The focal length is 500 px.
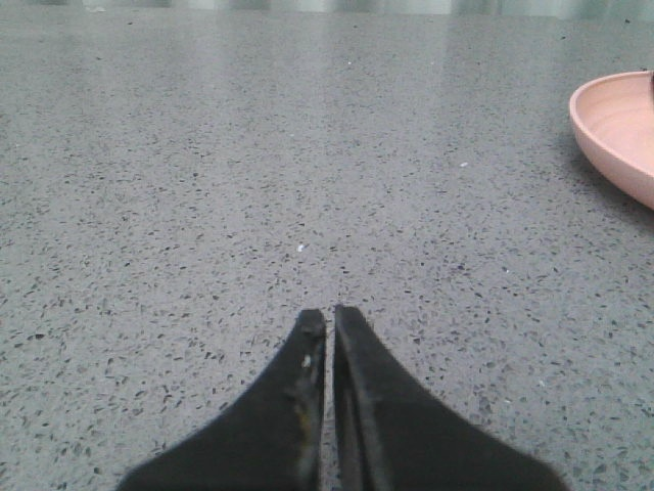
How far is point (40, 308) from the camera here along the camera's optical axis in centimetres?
19.3

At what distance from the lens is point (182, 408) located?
15.7 cm

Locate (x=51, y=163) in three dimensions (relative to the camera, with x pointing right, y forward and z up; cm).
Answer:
(-15.9, 29.3, 3.6)

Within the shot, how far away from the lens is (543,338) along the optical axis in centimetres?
18.1

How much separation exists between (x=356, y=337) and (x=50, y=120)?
0.328 meters

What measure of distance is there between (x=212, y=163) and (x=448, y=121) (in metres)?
0.162

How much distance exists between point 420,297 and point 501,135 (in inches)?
6.69

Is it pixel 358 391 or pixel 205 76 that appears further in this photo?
pixel 205 76

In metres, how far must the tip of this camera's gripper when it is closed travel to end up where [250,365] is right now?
0.062

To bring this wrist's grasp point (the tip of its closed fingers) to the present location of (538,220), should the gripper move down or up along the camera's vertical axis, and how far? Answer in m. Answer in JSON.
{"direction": "up", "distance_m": 0.035}

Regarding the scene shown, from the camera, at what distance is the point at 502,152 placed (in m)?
0.304

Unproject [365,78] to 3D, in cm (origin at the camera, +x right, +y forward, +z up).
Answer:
(3.1, 42.2, 12.3)

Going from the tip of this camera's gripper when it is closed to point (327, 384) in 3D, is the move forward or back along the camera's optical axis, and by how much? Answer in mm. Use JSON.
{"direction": "forward", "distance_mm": 41}

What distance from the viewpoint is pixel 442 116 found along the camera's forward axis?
354mm

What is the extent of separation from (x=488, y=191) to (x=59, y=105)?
1.001ft

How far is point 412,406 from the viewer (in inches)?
2.82

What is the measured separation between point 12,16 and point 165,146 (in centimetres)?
45.3

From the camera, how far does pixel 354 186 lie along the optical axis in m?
0.271

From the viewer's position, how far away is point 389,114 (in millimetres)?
356

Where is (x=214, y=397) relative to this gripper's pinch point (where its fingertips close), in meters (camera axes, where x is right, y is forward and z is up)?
(-0.036, 0.044, -0.022)

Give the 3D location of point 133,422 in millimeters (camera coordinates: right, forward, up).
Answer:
(-59, 153, -59)

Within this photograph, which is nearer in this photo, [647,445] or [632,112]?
[647,445]

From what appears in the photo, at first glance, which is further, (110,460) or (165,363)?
(165,363)

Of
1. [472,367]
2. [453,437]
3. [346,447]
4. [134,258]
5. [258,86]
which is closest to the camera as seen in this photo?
[453,437]

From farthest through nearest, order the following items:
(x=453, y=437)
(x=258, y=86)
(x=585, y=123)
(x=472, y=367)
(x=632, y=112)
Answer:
1. (x=258, y=86)
2. (x=632, y=112)
3. (x=585, y=123)
4. (x=472, y=367)
5. (x=453, y=437)

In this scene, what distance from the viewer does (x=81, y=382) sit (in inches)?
6.51

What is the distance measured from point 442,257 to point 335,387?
0.125 metres
